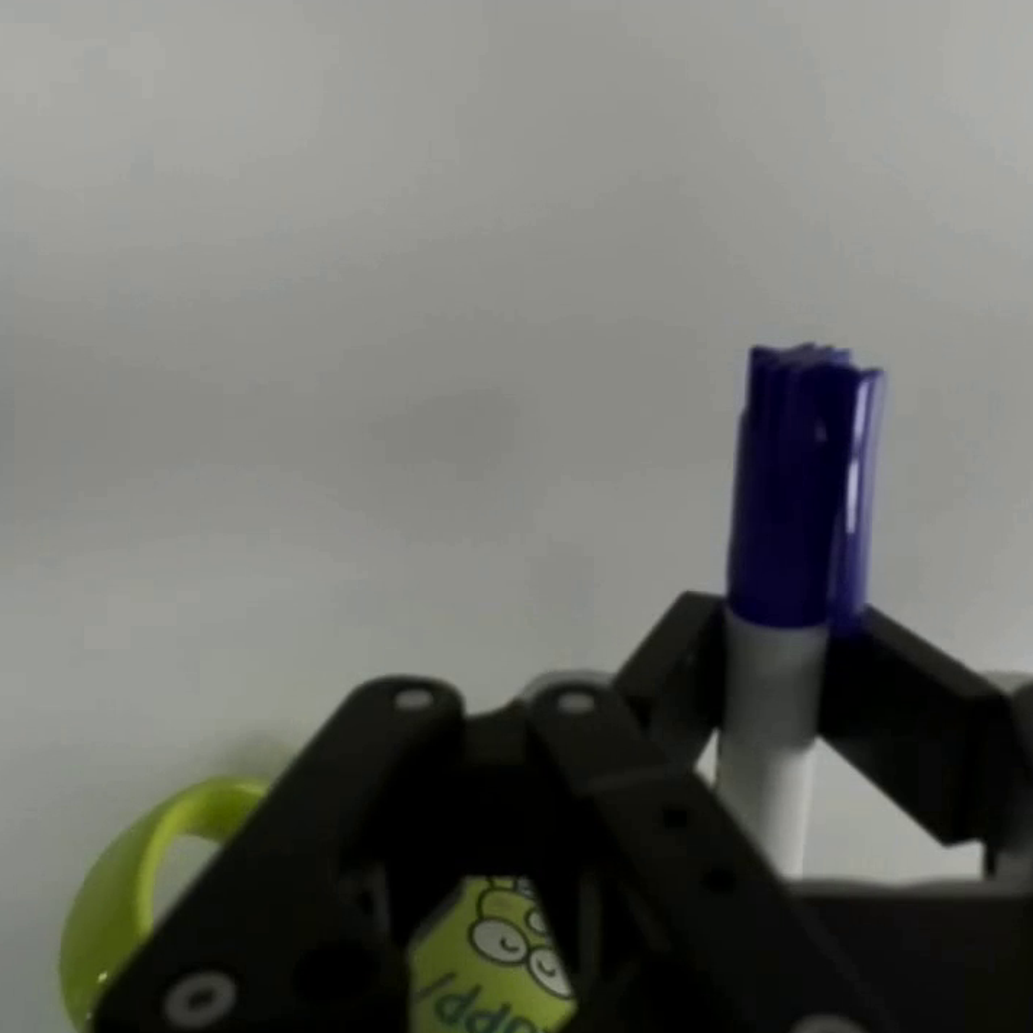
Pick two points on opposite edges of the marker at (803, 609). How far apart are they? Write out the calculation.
Real span ≈ 1.8 cm
Edges: (728, 603), (858, 614)
Span in pixels = √((858 − 728)² + (614 − 603)²) = 130 px
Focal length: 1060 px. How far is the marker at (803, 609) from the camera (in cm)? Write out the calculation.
Depth = focal length × real span ÷ span in pixels = 1060 × 1.8 ÷ 130 = 14.7 cm
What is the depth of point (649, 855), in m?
0.094
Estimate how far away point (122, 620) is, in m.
0.223
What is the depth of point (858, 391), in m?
0.136
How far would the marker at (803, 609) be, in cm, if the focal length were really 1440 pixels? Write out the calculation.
Depth = focal length × real span ÷ span in pixels = 1440 × 1.8 ÷ 130 = 19.9 cm
